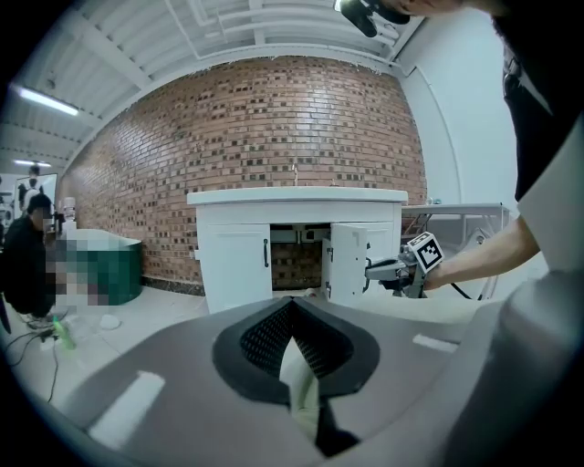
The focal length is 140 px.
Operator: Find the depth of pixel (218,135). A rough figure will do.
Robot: 951 millimetres
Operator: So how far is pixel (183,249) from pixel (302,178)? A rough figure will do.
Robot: 1187 millimetres
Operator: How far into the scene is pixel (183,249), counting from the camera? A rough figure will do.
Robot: 1036 millimetres
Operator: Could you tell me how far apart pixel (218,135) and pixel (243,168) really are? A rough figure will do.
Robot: 408 millimetres
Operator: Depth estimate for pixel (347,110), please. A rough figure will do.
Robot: 967 millimetres
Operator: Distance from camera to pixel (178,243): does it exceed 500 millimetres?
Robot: yep
